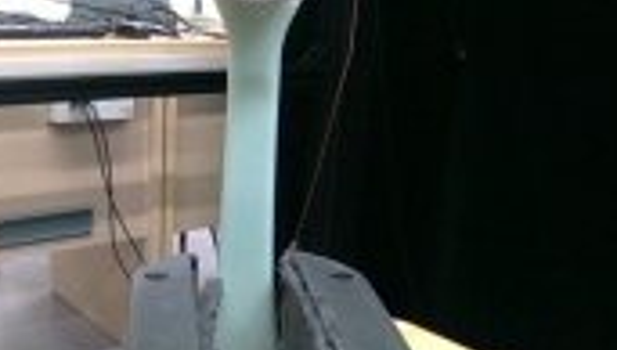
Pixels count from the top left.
**Question:** Of the spot at (16,45) and the toothbrush seen at (247,207), which sits deeper in the scene? Return JSON.
**Answer:** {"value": "spot at (16,45)"}

**Question:** What's nearer the camera in this picture, the spot at (615,135) or the spot at (391,70)? Return JSON.
**Answer:** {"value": "spot at (615,135)"}

**Question:** Find the real distance, not the image one, between the toothbrush seen at (247,207) and the spot at (528,232). I need it in m. Round it. Return JSON.
**Answer:** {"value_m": 1.4}

**Question:** Tell me how far it is between the spot at (312,88) and the spot at (391,70). I need it in m. Round it. Return JSON.
**Answer:** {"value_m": 0.2}

**Question:** Estimate the real-world distance between the spot at (16,45) and the spot at (535,297). I need it in m. Round it. Return JSON.
**Answer:** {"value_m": 1.1}

**Question:** How far is the spot at (312,88) from where the picture was taken in m? Round it. Return JSON.
**Answer:** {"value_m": 1.5}

